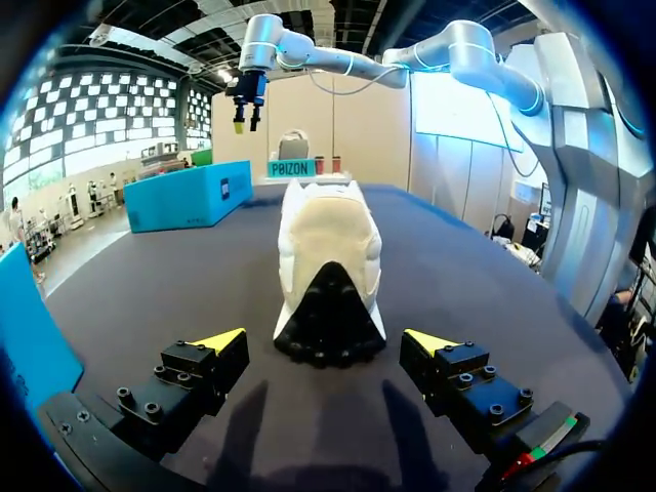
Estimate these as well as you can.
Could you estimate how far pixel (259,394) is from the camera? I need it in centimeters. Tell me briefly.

From the lens, pixel (259,394) is about 12.4 cm away.

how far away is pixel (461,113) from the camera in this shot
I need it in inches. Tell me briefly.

Looking through the camera, pixel (461,113) is about 52.9 in away.

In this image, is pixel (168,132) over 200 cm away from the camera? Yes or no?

yes

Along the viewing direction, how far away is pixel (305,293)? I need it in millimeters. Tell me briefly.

Looking through the camera, pixel (305,293) is about 130 mm away.

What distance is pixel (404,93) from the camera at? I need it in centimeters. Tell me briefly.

Pixel (404,93) sits 168.3 cm from the camera.

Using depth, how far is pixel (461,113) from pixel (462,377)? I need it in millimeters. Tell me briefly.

distance from pixel (461,113) to pixel (462,377) is roughly 2136 mm

